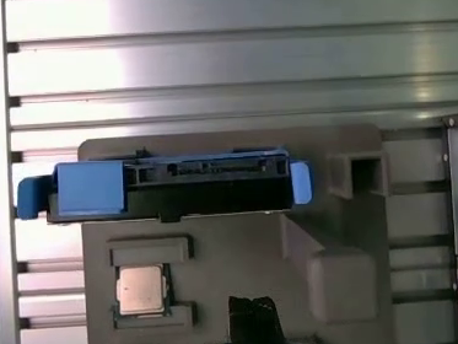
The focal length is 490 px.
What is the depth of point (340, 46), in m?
0.358
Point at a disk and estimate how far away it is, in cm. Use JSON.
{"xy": [181, 187], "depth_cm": 19.8}
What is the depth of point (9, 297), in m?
0.345
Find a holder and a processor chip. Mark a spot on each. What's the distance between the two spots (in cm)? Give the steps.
Holder: pixel (236, 252), depth ≈ 34.4 cm
Processor chip: pixel (140, 289), depth ≈ 33.2 cm
Offset across the image ≈ 7.0 cm
Depth offset = 34.4 − 33.2 = 1.2 cm
Straight-line distance = √(offset across the image² + depth offset²) = √(7.0² + 1.2²) = 7.1 cm
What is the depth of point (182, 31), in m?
0.355
